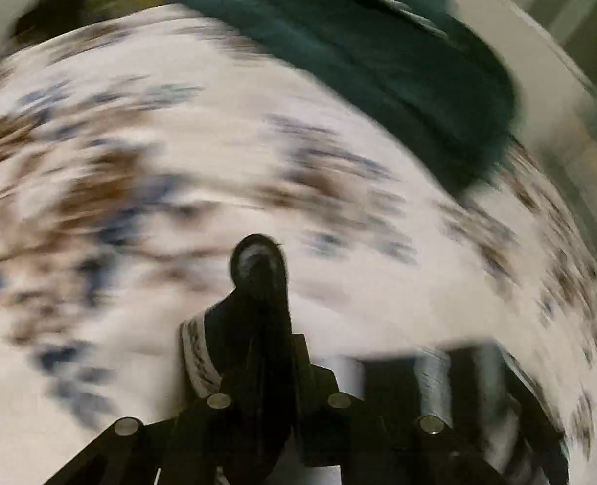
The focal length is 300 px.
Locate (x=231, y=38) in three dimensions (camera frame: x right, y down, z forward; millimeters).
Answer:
(-117, -387, 461)

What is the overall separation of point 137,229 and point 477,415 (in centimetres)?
40.1

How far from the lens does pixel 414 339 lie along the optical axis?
0.915 feet

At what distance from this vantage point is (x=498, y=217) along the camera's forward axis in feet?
1.677

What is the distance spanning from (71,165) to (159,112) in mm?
119

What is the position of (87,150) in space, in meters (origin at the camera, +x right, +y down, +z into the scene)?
(-0.204, -0.095, 0.233)

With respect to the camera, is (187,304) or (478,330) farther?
(478,330)

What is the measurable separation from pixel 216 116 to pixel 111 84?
15.5 centimetres

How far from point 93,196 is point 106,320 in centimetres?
11.3

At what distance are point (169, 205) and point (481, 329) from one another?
39.6 cm

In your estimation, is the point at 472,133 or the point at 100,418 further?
the point at 472,133

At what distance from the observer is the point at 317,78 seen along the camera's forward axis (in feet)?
1.564

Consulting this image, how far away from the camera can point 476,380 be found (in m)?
0.282

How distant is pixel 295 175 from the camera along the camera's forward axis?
32.1 centimetres

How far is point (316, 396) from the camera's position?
81mm

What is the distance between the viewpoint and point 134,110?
0.282 metres

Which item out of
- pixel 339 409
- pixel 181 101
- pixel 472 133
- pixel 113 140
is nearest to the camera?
pixel 339 409

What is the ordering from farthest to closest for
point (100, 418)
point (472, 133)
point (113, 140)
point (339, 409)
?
point (472, 133)
point (113, 140)
point (100, 418)
point (339, 409)

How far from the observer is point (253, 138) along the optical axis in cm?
32.6

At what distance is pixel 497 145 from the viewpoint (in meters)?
0.417

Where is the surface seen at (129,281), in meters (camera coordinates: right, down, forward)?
(-0.125, 0.027, 0.196)

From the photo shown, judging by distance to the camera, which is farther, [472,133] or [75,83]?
[472,133]

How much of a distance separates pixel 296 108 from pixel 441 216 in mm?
259
